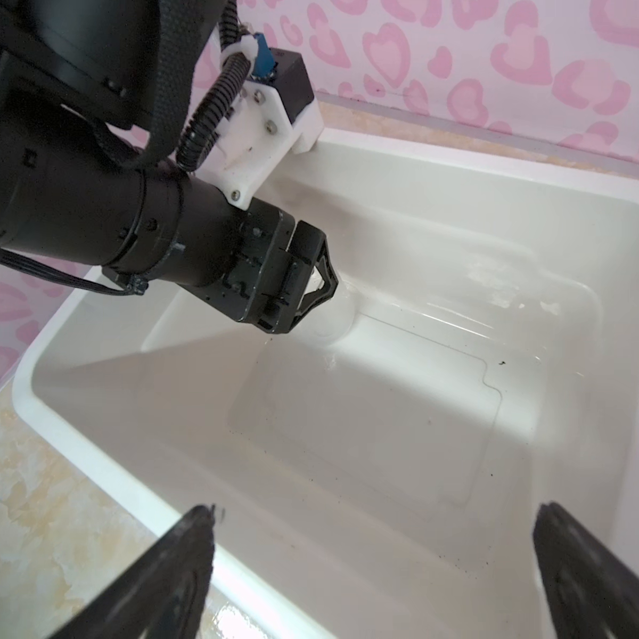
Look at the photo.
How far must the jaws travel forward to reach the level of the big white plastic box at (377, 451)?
Roughly 17.2 cm
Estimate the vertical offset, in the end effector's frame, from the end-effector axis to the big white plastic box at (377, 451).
Down by 15.1 cm
